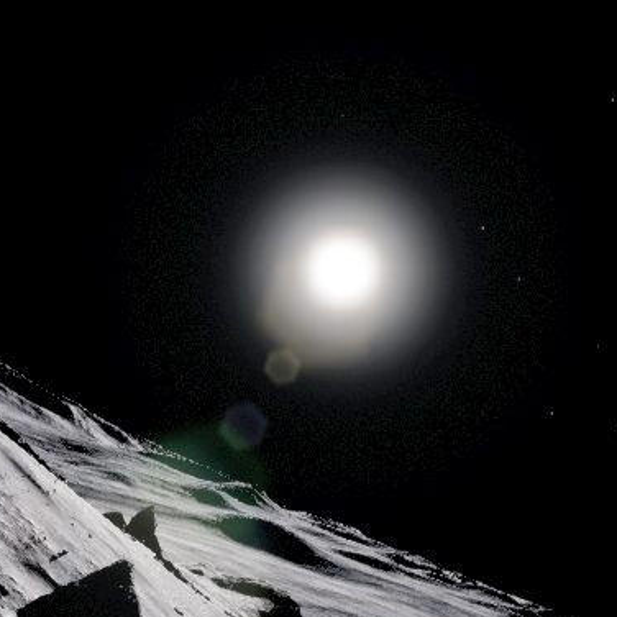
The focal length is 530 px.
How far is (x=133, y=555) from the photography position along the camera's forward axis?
7.27 meters

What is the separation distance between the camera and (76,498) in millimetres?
7528

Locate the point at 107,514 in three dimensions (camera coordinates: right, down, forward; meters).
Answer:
(-4.04, 4.15, 9.69)

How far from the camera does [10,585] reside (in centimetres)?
308

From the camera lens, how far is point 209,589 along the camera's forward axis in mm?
42178

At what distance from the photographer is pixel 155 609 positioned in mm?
5448

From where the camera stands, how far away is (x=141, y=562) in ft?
24.1

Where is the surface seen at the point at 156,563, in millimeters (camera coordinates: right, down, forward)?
(-2601, 4387, 8203)

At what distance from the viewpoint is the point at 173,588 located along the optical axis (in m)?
7.49

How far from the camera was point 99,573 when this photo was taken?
7.67ft

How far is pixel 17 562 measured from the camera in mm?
3491
